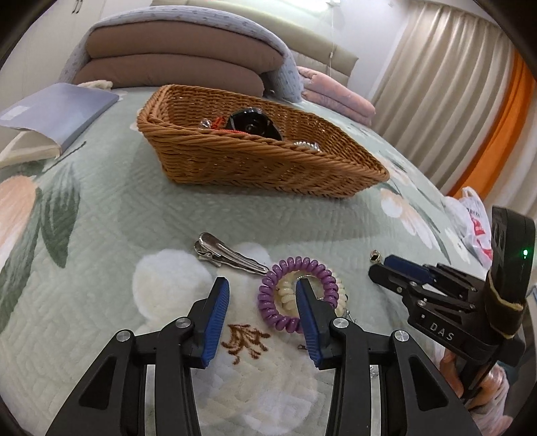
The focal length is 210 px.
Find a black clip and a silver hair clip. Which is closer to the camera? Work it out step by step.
Black clip: pixel (252, 124), depth ≈ 21.5 cm
Silver hair clip: pixel (228, 257), depth ≈ 13.9 cm
Comparison: 13.9 < 21.5
Closer: silver hair clip
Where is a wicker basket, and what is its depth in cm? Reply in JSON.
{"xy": [235, 161], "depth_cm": 16.1}
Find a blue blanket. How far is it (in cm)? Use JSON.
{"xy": [181, 64], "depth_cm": 40.5}
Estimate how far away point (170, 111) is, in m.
0.218
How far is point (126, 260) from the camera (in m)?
0.112
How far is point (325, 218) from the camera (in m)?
0.215
